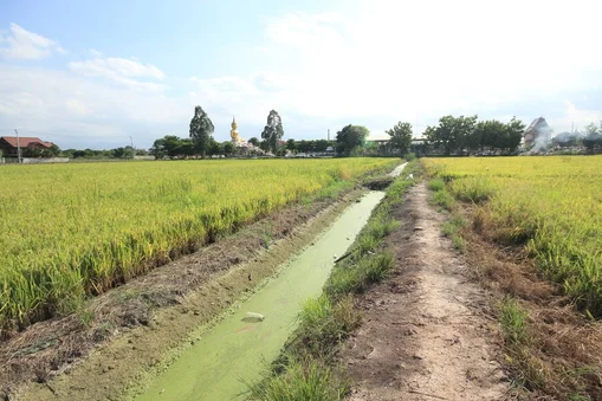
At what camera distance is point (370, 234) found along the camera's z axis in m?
7.42

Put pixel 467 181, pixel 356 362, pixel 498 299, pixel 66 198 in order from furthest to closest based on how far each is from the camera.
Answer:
pixel 467 181 → pixel 66 198 → pixel 498 299 → pixel 356 362

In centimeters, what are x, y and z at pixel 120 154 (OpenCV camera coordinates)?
(-3988, -1033, 6943)

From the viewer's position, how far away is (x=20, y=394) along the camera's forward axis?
9.17 ft

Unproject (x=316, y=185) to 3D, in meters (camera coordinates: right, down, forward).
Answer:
(0.72, -0.69, 13.21)

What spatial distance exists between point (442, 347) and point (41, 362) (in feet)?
12.3

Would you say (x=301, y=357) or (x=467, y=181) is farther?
(x=467, y=181)

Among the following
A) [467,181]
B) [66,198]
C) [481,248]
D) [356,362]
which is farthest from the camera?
[467,181]

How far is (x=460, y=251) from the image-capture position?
5.22 metres

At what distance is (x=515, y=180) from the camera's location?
1174 cm

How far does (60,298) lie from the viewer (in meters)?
3.75

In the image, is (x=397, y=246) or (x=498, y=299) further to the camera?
(x=397, y=246)

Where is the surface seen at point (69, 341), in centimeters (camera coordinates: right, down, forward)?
(-233, 142, 324)

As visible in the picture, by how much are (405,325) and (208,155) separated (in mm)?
67579

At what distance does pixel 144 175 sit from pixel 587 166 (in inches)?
1114

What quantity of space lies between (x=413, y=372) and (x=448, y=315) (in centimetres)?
111

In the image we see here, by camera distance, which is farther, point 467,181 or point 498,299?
point 467,181

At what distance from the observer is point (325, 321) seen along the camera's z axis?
3488 millimetres

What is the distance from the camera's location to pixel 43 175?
18604 millimetres

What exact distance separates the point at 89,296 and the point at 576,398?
206 inches

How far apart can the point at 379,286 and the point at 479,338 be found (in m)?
1.64

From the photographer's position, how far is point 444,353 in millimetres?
2694

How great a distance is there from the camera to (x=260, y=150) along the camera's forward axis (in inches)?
3169
